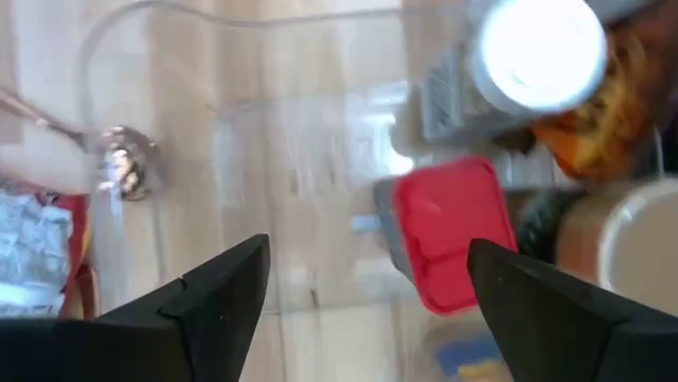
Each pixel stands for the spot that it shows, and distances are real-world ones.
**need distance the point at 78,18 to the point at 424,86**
The distance is about 0.238 metres.

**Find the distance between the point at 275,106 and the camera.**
Looks like 0.235 metres.

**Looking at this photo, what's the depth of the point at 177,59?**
Depth: 0.235 metres.

